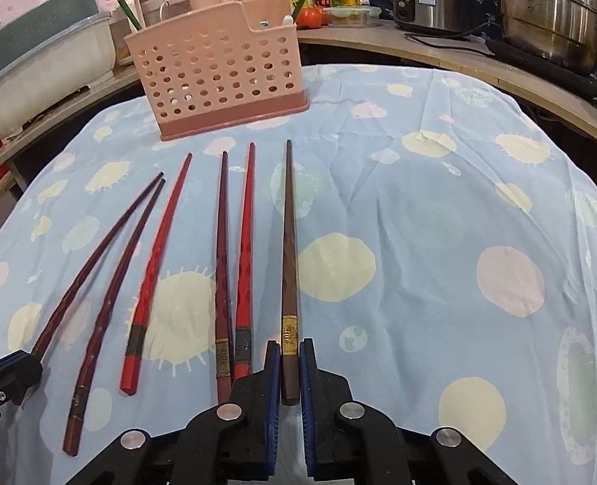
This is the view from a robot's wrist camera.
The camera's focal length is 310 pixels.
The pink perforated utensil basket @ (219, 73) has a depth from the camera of 0.30 m.
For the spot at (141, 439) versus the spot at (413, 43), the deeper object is the spot at (413, 43).
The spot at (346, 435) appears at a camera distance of 0.07 m.
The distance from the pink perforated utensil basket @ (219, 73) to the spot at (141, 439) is 0.34 m.
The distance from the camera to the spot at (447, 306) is 0.15 m.
